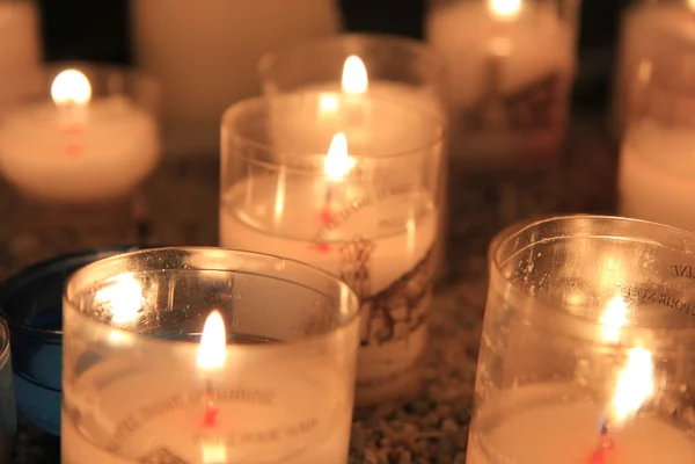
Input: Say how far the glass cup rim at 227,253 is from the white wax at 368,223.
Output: 5.7 cm.
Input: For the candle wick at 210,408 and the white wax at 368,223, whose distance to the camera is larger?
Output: The white wax.
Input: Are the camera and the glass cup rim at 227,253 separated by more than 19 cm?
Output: Yes.
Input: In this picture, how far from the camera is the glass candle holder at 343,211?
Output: 42.4 cm.
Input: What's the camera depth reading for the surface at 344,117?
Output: 47.3 cm.
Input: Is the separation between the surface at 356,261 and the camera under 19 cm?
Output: No.
